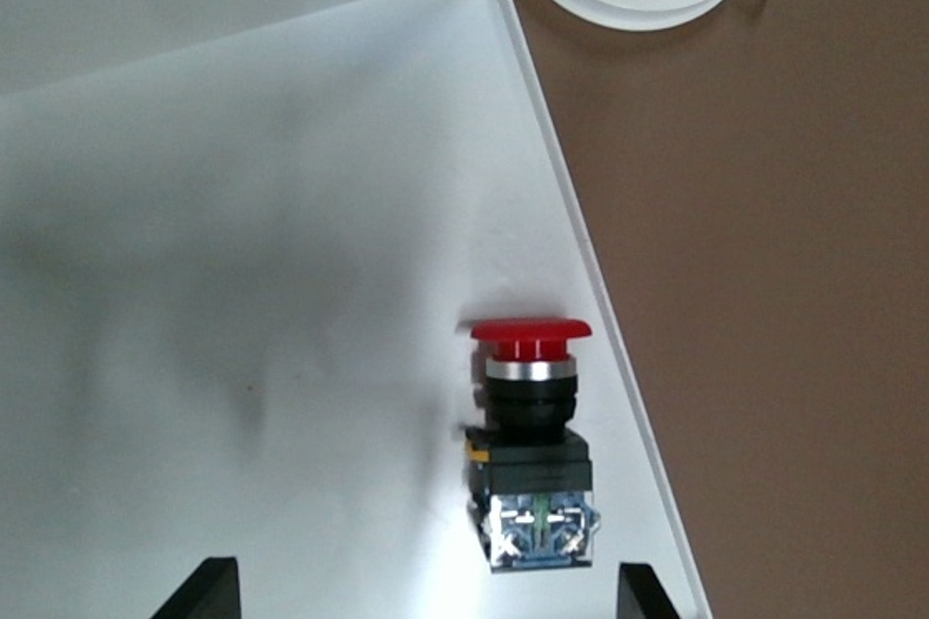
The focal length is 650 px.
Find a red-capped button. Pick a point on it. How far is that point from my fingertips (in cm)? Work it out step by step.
Where the fingertips would meet: pixel (434, 578), depth ≈ 16.4 cm
Red-capped button: pixel (523, 340), depth ≈ 18.9 cm
Ahead = object depth - fingertip depth = 18.9 - 16.4 = 2.5 cm
Right of the fingertips ≈ 2.4 cm
Down from the fingertips ≈ -6.1 cm
Distance = √(ahead² + right² + down²) = √(2.5² + 2.4² + (-6.1)²) = 7.0 cm
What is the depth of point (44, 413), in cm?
20.8
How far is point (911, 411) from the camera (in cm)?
37.5
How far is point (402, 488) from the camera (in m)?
0.217
